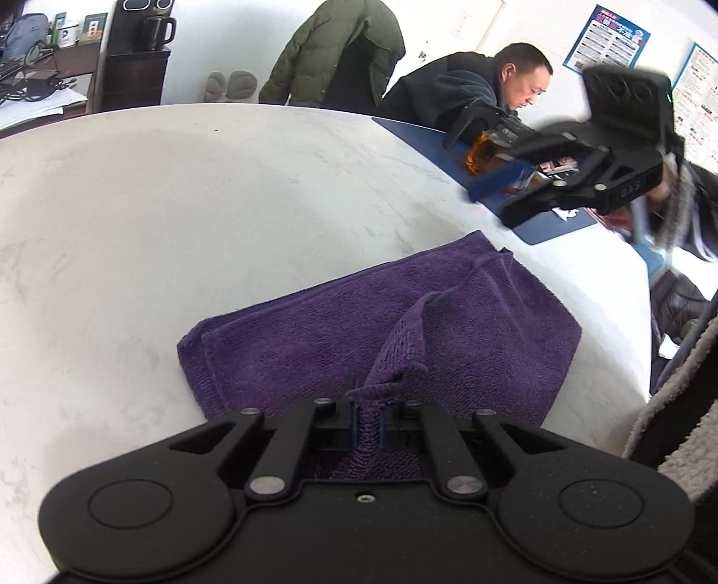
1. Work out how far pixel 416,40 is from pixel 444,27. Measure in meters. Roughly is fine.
Straight line: 0.32 m.
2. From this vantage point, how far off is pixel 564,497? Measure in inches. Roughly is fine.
Depth: 2 in.
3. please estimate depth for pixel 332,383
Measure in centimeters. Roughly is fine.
The camera is 17 cm from pixel 332,383.
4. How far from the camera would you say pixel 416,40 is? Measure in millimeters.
Looks like 1871 mm.
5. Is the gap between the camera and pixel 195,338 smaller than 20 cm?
Yep.
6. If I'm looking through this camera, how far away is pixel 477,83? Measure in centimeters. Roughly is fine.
Close to 73 cm.
